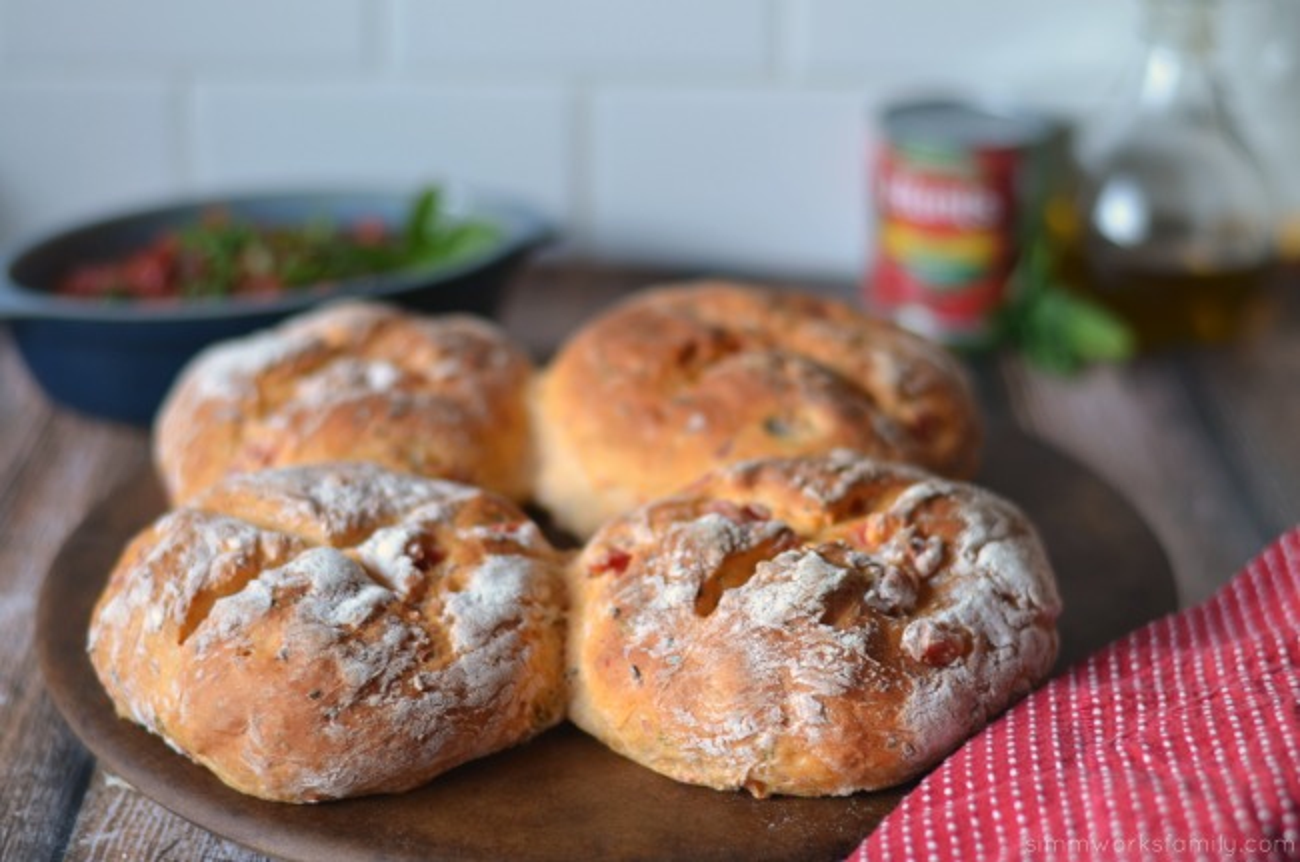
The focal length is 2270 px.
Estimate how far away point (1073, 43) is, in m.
1.079
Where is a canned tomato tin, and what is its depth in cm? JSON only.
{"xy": [953, 215], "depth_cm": 101.4}
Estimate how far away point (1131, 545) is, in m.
0.816
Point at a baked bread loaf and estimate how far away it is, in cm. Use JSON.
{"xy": [809, 625], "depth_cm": 69.9}
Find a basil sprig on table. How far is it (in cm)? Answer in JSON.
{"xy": [1059, 319], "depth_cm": 103.3}
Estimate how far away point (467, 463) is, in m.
0.809
